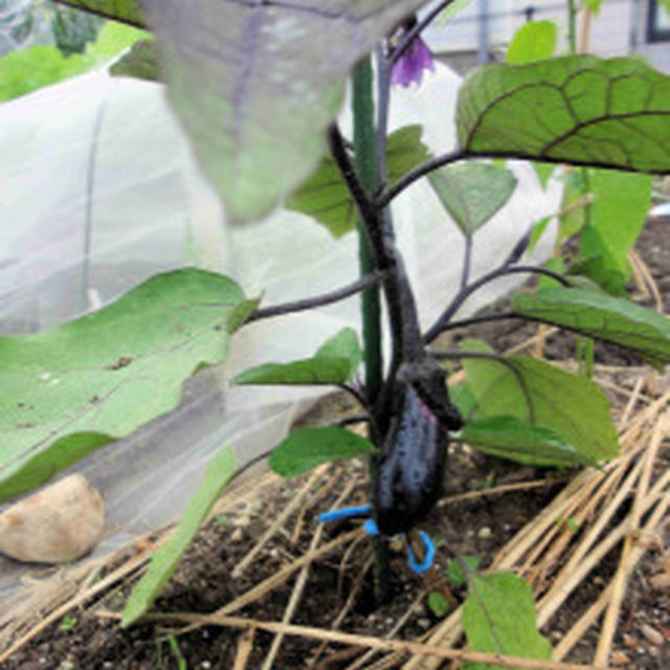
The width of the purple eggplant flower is 34 mm.
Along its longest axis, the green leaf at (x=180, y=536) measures 126 mm.
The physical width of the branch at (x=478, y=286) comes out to 5 mm.
